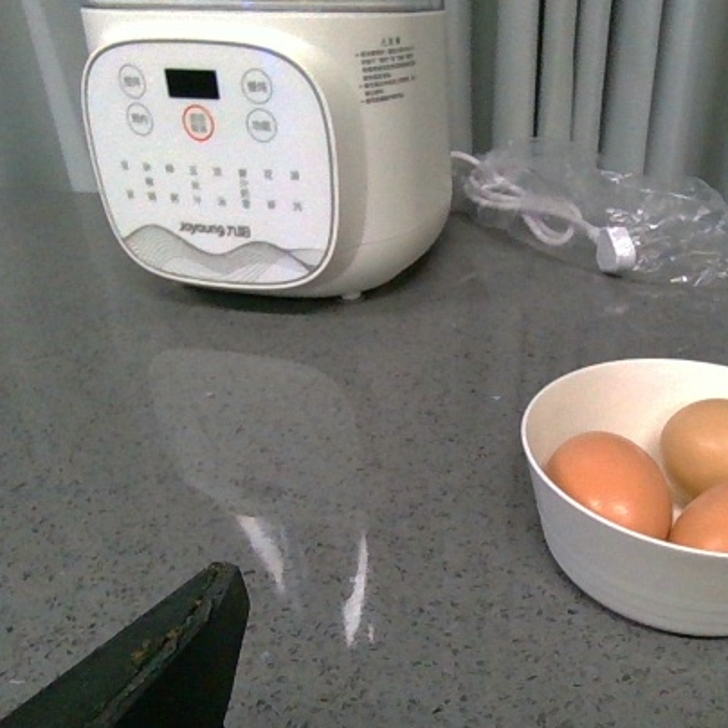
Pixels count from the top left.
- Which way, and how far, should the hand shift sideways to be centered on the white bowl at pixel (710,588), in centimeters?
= 6.1 to the right
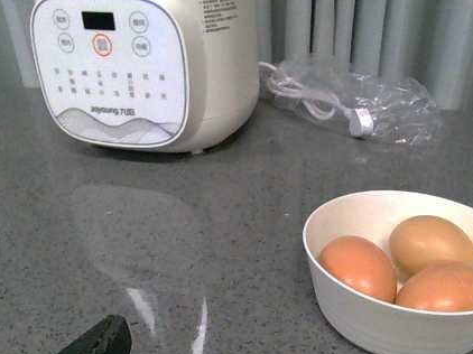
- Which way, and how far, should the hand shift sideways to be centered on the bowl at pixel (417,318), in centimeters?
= 5.8 to the right
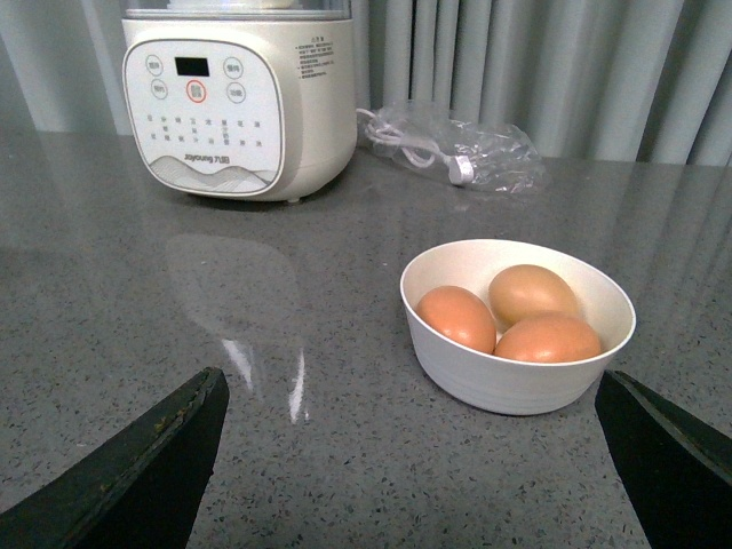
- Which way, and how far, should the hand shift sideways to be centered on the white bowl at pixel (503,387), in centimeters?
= 5.4 to the right
